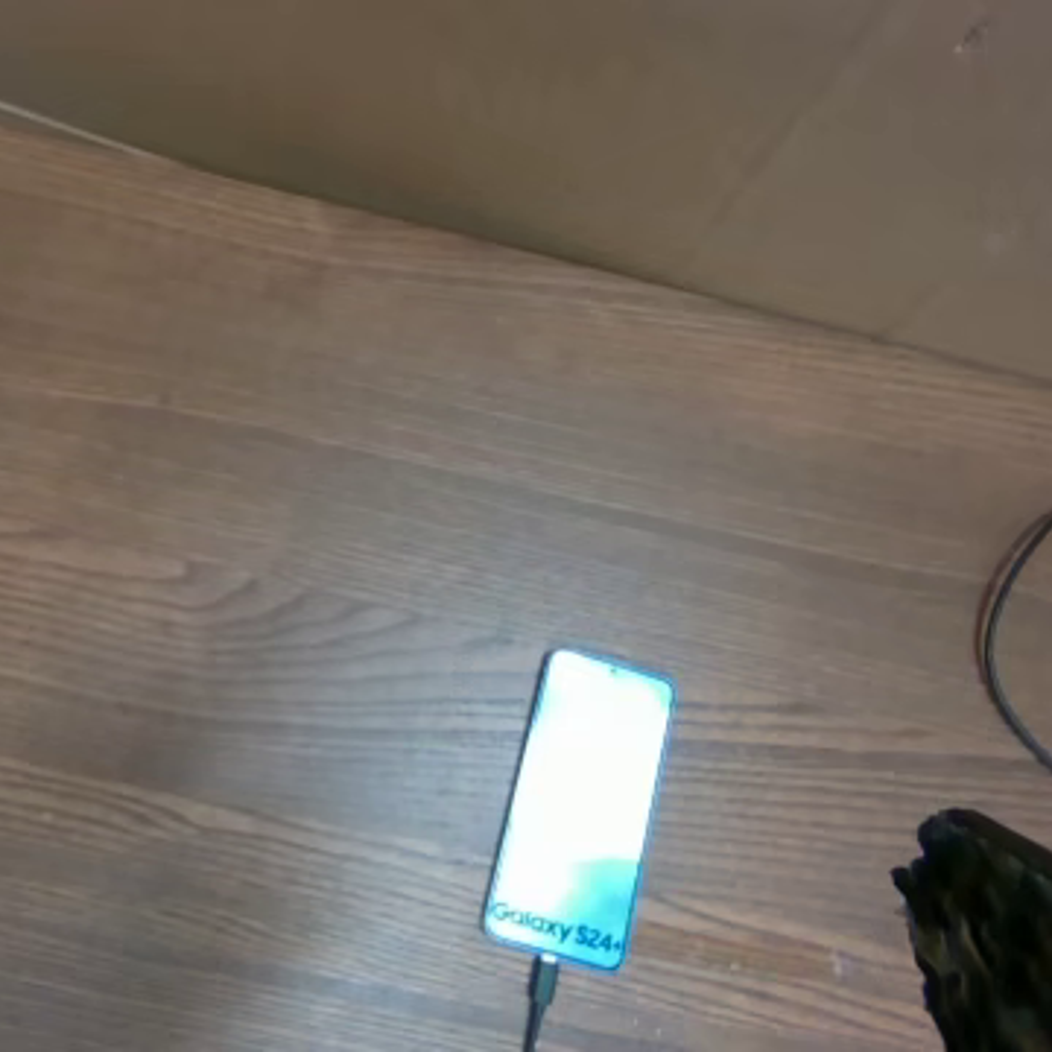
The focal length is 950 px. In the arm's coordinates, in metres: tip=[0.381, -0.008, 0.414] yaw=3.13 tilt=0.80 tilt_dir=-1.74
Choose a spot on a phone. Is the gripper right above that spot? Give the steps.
Phone: pixel (568, 860)
Spot straight below the gripper: (273, 851)
Error right in the image ≈ 0.154 m
Error up in the image ≈ -0.003 m
Image right, in the arm's axes = (cos(yaw), sin(yaw)) = (cos(3.13), sin(3.13)) = (-1.000, 0.012)
Image up, in the arm's axes = (-sin(yaw), cos(yaw)) = (-0.012, -1.000)
Move = error right × image right + error up × image up = 0.154 × (-1.000, 0.012) + (-0.003) × (-0.012, -1.000) = (-0.154, 0.005) m
New position = tip + move = (0.381, -0.008) + (-0.154, 0.005) = (0.227, -0.003) m
Length of the move = √((-0.154)² + 0.005²) = 0.154 m
Lined up (within 0.02 m)? 0.154 ≥ 0.02, so no
